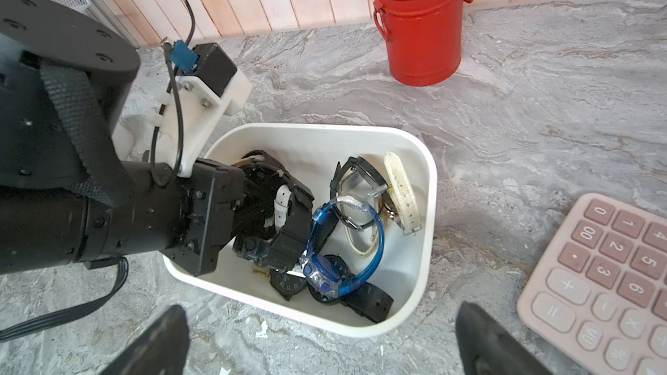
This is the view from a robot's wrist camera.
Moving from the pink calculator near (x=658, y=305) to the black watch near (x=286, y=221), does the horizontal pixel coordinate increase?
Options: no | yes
no
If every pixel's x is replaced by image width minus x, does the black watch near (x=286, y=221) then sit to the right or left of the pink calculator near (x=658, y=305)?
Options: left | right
right
